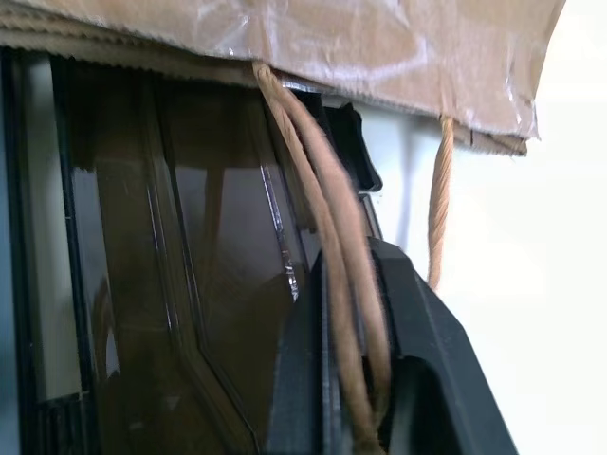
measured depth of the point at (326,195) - 7.4cm.
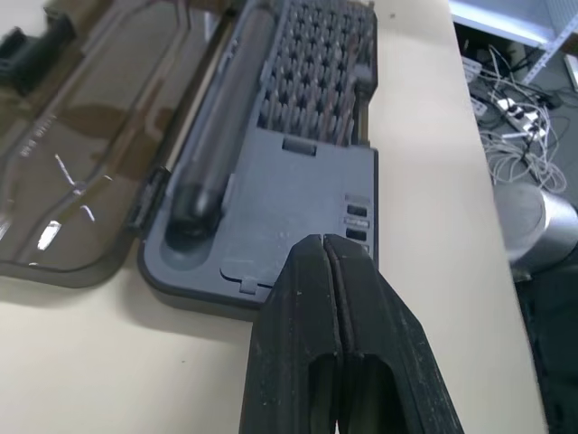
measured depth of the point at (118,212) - 12.3cm.
